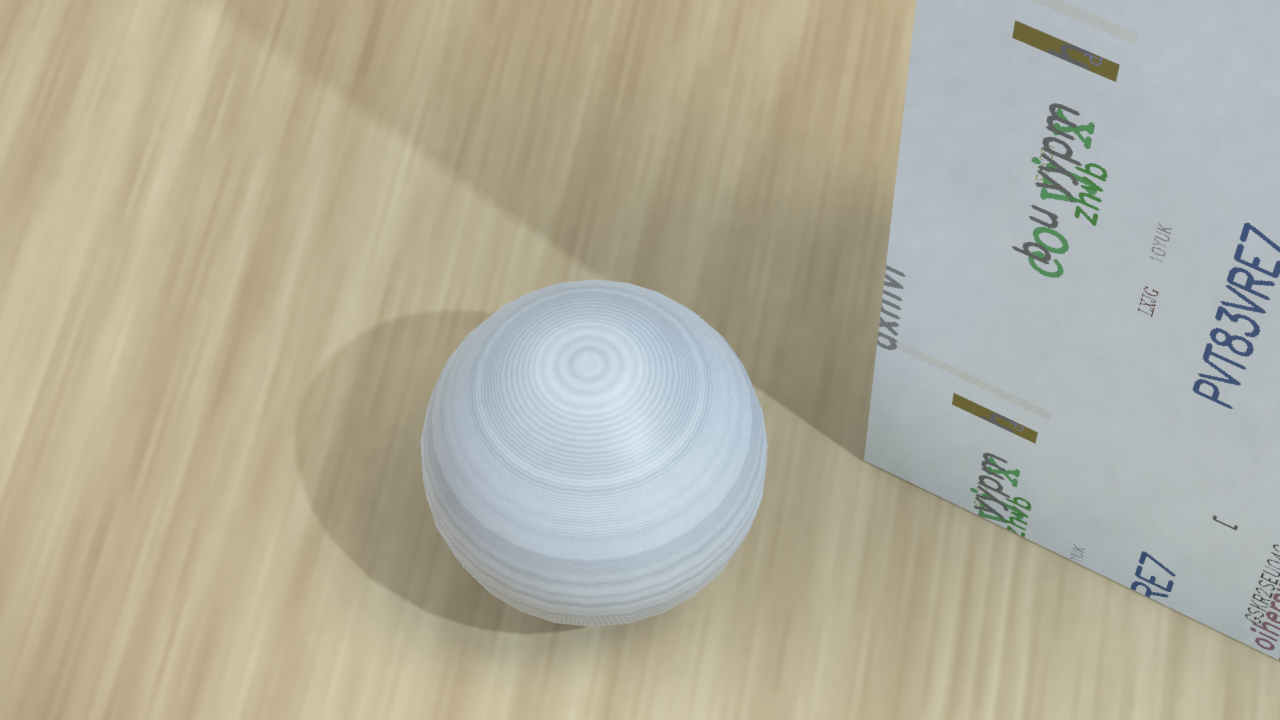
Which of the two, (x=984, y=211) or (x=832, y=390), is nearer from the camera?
(x=984, y=211)

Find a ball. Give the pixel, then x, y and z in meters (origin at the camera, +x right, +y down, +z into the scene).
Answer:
(594, 453), at (-0.007, 0.014, 0.416)

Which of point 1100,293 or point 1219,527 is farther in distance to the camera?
point 1219,527

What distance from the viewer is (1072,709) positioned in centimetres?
45.1

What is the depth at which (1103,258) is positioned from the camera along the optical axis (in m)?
0.39

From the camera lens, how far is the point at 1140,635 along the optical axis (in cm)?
45.8

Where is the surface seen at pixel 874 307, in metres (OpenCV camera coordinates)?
(0.043, -0.010, 0.492)

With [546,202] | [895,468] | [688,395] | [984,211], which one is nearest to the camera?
[984,211]

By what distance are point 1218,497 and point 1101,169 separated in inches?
2.93

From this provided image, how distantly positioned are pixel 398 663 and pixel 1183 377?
0.464 feet

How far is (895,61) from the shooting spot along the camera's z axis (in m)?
0.52

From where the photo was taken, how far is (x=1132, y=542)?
44.9 cm

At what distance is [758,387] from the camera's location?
1.588ft

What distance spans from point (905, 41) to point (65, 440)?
0.578 ft

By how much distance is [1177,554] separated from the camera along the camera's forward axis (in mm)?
444

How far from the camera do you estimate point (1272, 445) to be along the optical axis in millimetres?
405

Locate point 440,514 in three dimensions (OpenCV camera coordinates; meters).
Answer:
(-0.032, 0.025, 0.434)

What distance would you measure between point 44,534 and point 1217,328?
0.21 meters
